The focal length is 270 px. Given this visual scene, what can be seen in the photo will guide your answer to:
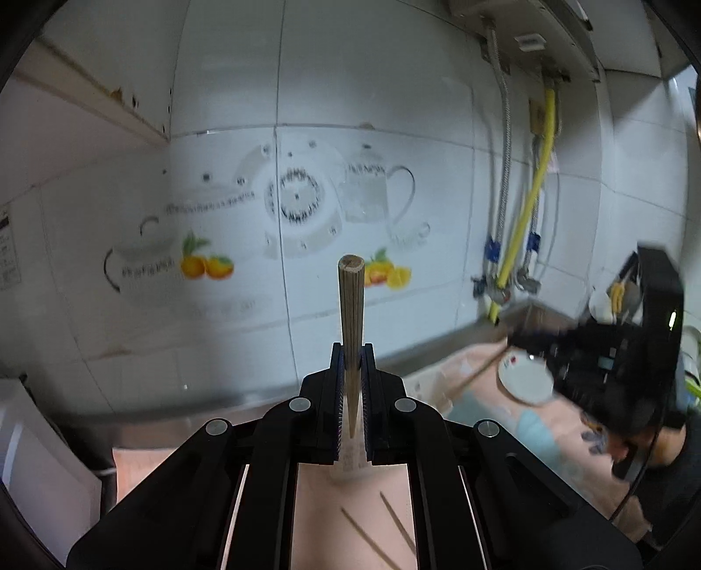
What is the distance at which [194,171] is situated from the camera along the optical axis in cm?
23.9

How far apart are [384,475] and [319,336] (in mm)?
245

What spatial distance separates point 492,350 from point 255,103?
63.8 cm

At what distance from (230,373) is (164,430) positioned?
0.508 feet

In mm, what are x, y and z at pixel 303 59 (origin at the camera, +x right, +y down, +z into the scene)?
(-59, -269, 237)

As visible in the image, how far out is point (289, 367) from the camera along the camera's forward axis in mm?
381

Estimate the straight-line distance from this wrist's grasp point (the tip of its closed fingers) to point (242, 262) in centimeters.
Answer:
22.3

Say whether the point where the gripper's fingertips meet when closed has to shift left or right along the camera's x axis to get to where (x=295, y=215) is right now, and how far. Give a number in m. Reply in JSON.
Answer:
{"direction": "left", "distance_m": 0.068}

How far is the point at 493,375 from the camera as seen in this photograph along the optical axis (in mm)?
529

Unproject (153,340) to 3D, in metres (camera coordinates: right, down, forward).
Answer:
(-0.258, 0.073, 0.274)

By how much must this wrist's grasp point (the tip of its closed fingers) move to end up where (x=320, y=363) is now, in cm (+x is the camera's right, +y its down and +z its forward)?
(-4.9, 8.8, 27.5)

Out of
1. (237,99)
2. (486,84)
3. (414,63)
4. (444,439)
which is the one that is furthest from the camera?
(486,84)

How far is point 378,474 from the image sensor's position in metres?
0.338

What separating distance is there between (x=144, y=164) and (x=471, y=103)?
0.493m

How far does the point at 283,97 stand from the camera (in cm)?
24.9

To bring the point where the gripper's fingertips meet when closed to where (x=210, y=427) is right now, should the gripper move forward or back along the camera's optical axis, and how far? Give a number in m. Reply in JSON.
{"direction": "back", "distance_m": 0.067}

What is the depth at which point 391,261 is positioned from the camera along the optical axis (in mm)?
396

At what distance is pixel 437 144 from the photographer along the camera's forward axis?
0.359 m

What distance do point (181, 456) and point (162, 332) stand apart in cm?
30.0

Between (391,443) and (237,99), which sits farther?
(237,99)

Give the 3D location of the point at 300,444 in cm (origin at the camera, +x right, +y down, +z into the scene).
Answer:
(-1.5, 4.5, 6.5)

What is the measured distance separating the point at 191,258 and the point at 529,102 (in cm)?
73.0

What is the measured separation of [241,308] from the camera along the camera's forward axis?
1.048 ft

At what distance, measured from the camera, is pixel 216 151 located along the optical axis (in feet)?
0.793

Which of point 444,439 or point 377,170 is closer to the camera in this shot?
point 444,439

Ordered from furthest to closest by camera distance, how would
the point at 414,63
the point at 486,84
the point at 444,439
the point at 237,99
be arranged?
the point at 486,84, the point at 414,63, the point at 237,99, the point at 444,439
